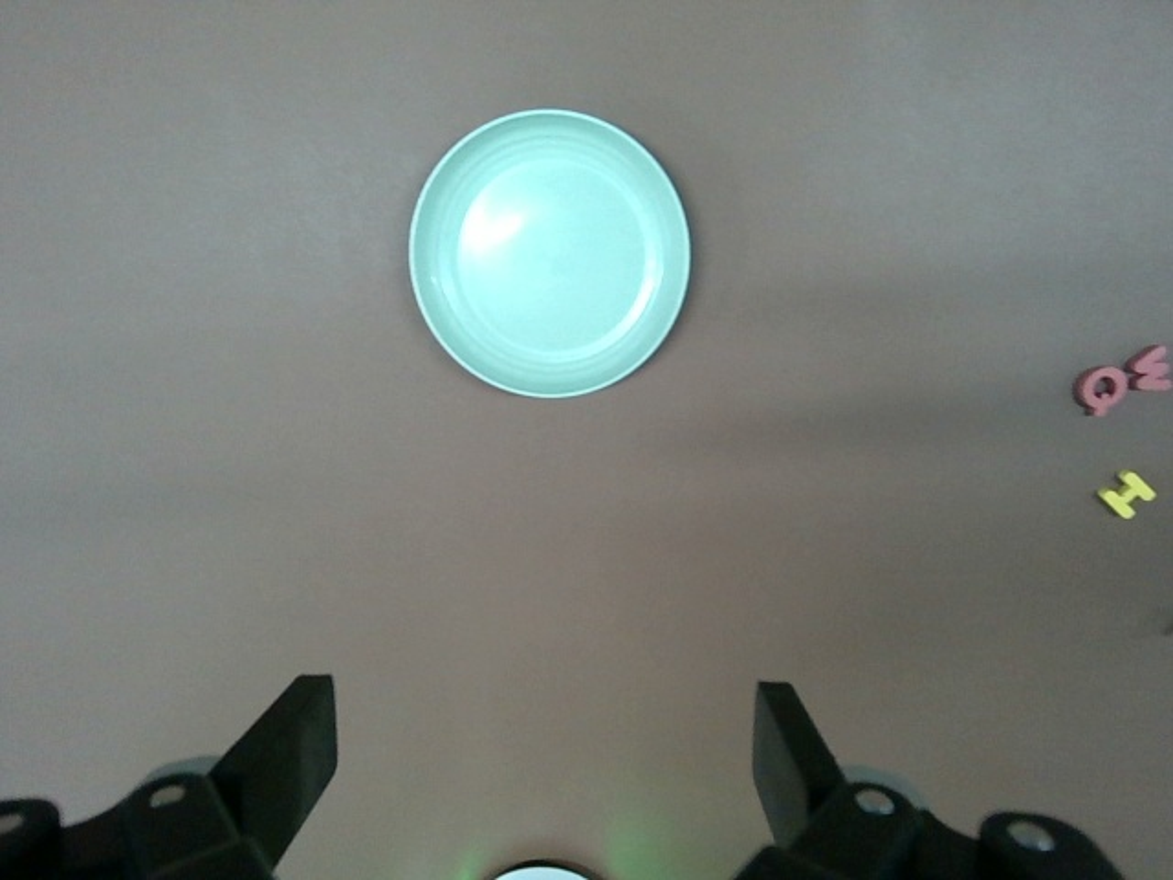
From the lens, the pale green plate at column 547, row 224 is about 51.7 centimetres away.
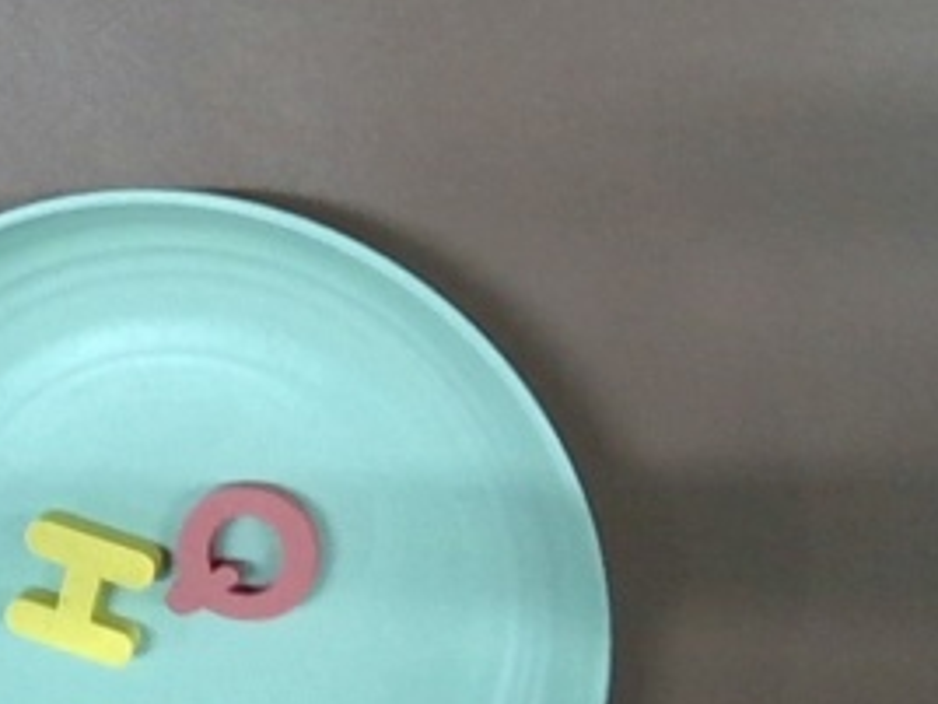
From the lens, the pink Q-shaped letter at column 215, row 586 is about 31.5 centimetres away.
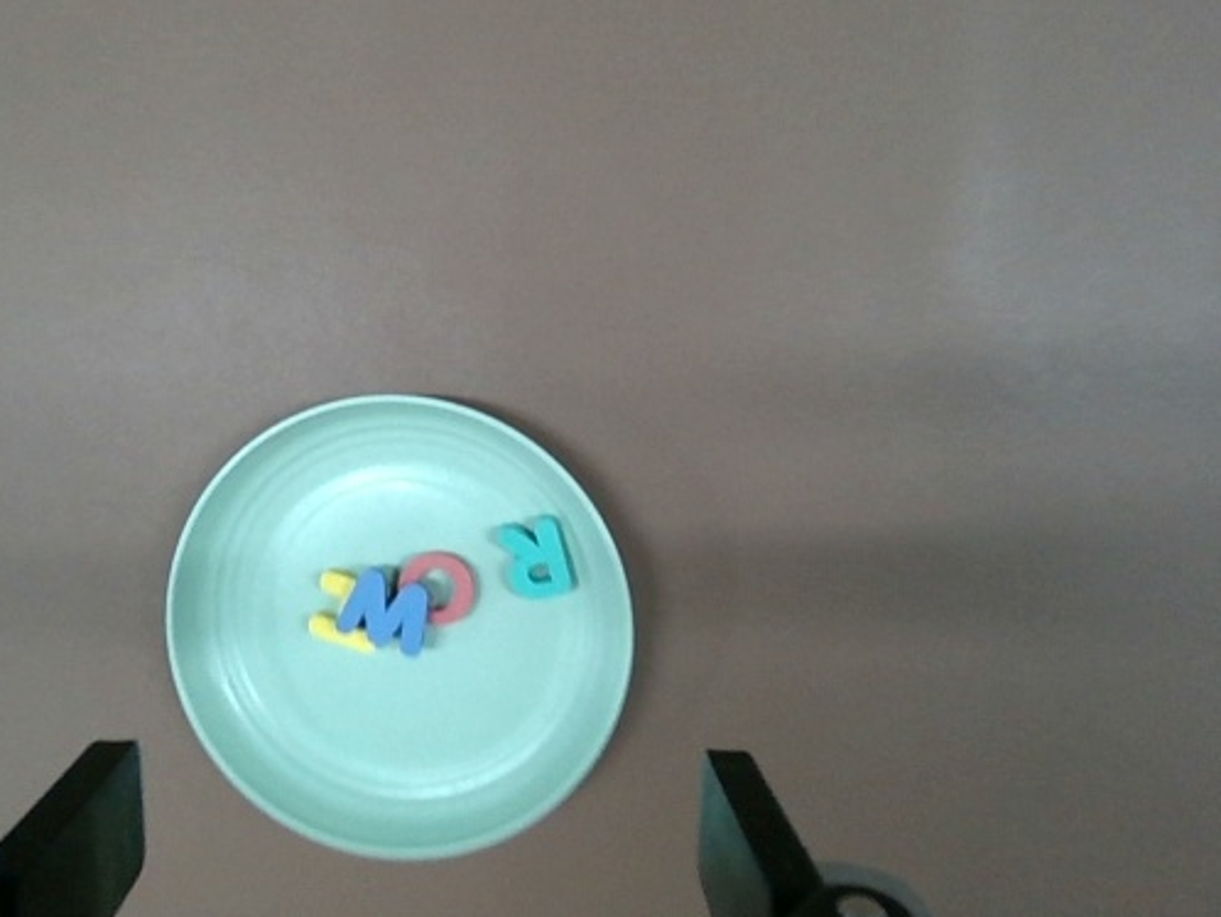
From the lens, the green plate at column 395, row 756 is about 42.4 centimetres away.
